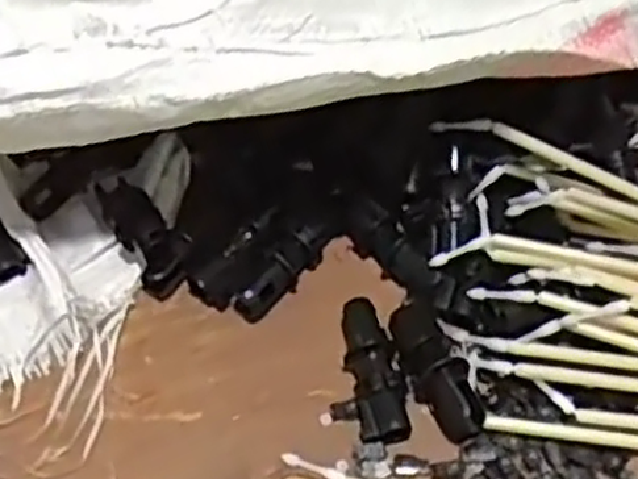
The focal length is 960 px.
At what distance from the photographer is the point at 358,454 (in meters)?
0.429

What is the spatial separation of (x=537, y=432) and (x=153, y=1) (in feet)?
0.806

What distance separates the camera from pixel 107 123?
1.262ft

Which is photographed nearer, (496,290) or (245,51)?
(245,51)

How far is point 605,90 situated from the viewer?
468 millimetres

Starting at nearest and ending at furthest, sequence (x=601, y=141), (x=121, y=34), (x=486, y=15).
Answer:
1. (x=121, y=34)
2. (x=486, y=15)
3. (x=601, y=141)

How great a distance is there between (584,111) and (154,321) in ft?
0.756

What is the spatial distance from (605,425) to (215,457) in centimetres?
17.5

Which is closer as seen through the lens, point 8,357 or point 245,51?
point 245,51

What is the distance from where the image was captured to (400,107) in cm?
46.8

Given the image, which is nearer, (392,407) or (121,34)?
(121,34)

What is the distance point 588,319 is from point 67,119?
24.3 cm

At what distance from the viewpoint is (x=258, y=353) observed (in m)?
0.462

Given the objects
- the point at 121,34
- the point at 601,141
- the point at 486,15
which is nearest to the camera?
the point at 121,34

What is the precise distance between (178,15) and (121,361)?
0.555ft

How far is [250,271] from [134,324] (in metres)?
0.062

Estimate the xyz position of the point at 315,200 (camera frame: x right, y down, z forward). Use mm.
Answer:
(-2, -20, 493)

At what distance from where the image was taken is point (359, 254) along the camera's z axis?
0.488 m

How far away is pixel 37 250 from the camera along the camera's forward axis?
469mm

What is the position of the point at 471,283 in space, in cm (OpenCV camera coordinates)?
(7.2, 2.1, 45.8)

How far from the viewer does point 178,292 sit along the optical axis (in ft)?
1.570

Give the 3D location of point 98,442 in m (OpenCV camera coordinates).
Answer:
(-0.100, 0.092, 0.435)

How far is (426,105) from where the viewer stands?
465 millimetres
